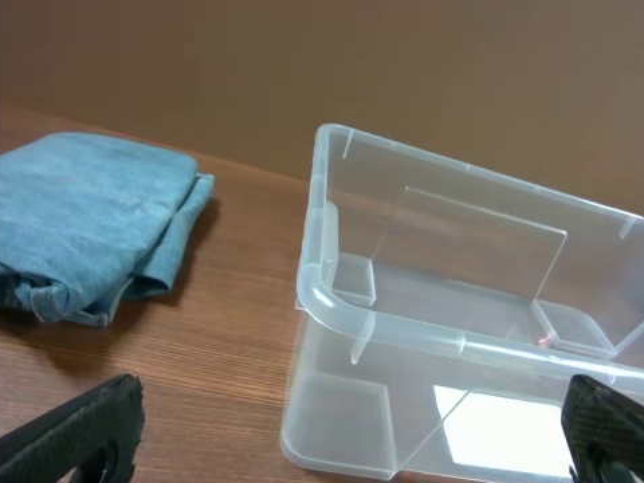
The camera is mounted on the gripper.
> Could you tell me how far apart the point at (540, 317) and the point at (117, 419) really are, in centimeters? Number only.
47.4
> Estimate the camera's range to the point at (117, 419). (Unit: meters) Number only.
0.089
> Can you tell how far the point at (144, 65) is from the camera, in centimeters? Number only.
53.9
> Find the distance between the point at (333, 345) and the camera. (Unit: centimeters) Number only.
20.2
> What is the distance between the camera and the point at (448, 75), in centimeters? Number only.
53.5
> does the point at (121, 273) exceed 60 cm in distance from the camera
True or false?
false
